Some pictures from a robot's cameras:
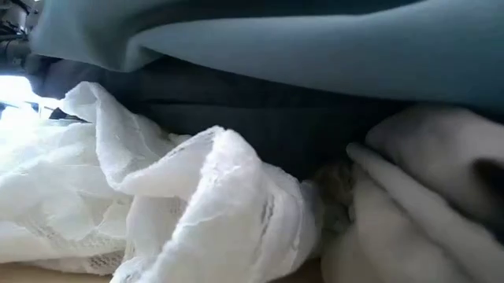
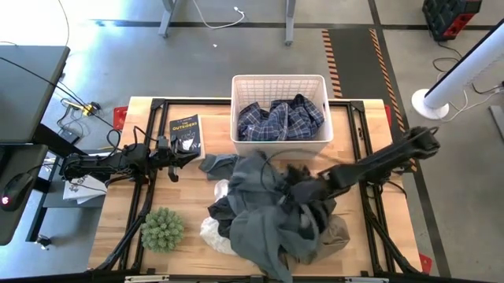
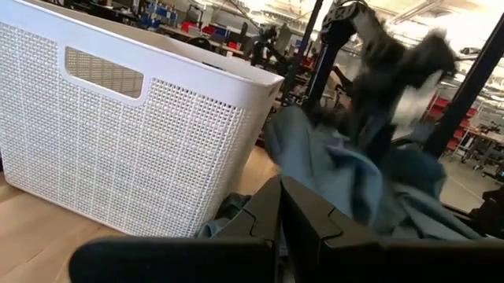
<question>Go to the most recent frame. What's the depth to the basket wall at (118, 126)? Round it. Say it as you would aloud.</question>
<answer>nine inches</answer>
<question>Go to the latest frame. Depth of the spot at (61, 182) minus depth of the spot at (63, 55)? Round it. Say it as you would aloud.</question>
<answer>two inches</answer>
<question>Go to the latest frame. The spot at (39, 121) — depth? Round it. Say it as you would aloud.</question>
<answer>ten inches</answer>
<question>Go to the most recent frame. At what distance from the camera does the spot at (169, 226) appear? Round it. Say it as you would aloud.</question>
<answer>ten inches</answer>
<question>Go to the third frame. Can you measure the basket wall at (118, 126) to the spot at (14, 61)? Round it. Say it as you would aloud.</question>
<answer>five inches</answer>
